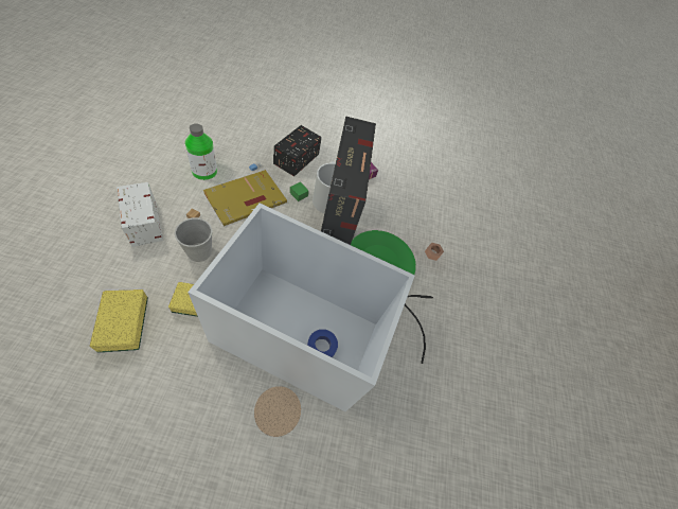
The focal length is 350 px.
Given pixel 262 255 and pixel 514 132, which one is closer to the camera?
pixel 262 255

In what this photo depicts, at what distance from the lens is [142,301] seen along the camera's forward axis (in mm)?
688

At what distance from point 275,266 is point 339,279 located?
0.155 m

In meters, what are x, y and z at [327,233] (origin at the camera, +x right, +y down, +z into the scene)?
(-0.020, -0.037, 0.631)

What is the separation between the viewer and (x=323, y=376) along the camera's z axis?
557 mm

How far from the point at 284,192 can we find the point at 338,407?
54.9 centimetres

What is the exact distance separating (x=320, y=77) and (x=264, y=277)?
2.715 feet

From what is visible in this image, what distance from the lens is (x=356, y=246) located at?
86.9 centimetres

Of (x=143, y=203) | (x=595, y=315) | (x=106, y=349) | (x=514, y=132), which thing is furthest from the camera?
(x=514, y=132)

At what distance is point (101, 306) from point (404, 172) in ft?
2.733

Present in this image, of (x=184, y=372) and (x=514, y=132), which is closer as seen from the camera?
(x=184, y=372)

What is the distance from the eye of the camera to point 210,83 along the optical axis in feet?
3.708

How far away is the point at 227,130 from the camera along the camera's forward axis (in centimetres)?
102.6

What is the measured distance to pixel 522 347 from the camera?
81.2cm

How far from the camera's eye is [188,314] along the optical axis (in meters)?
0.714

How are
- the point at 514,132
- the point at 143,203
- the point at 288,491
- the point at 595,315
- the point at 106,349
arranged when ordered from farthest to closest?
the point at 514,132 > the point at 595,315 > the point at 143,203 > the point at 106,349 > the point at 288,491

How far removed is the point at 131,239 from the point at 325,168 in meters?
0.470

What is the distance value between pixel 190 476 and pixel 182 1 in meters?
1.604

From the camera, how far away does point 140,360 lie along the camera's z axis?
65.8 centimetres

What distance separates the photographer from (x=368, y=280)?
65.5 cm

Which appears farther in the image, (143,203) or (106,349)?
(143,203)

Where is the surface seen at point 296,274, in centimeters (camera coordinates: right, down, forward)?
(-9.1, 4.2, 75.1)

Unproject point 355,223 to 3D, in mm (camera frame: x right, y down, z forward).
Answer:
(28, -53, 596)
